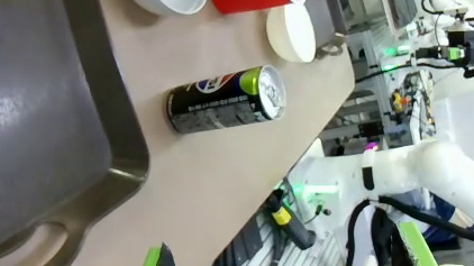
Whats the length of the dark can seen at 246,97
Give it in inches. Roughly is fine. It's about 5 in long.
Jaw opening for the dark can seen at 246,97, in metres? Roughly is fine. Around 0.05 m across.
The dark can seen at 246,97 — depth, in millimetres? Roughly 376 mm.
